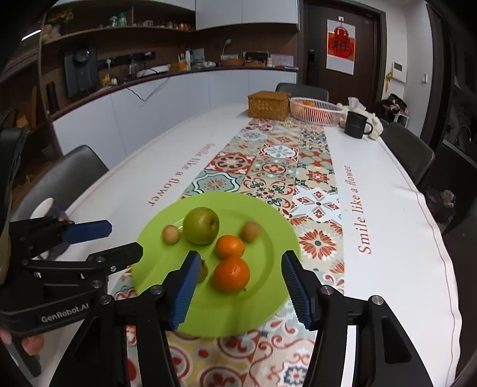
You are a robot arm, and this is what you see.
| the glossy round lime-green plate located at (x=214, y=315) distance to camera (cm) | 16.6 |
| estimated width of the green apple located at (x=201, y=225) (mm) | 47 |
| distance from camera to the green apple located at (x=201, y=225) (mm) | 219 |
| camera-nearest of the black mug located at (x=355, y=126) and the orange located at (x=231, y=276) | orange |
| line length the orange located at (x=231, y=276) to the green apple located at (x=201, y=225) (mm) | 74 |
